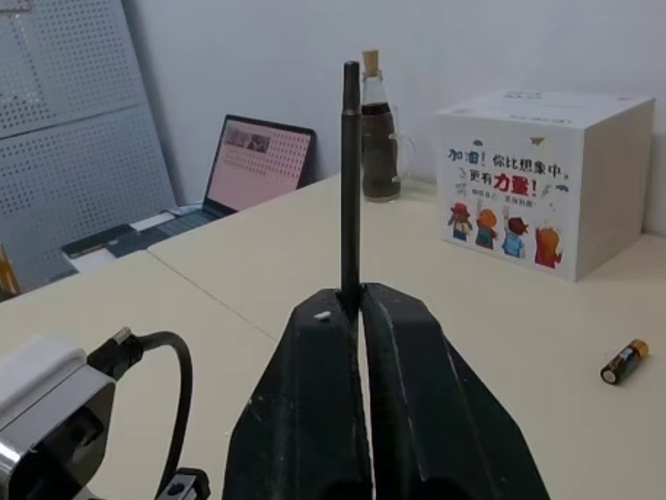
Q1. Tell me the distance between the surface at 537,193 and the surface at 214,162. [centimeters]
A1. Just about 87.1 cm.

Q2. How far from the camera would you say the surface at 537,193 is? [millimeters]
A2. Close to 554 mm.

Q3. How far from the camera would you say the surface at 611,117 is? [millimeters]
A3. Estimated at 526 mm.

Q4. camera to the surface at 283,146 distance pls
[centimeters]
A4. Approximately 108.2 cm.

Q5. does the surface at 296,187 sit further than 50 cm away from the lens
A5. yes

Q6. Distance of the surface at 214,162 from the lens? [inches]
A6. 50.4 in or so.

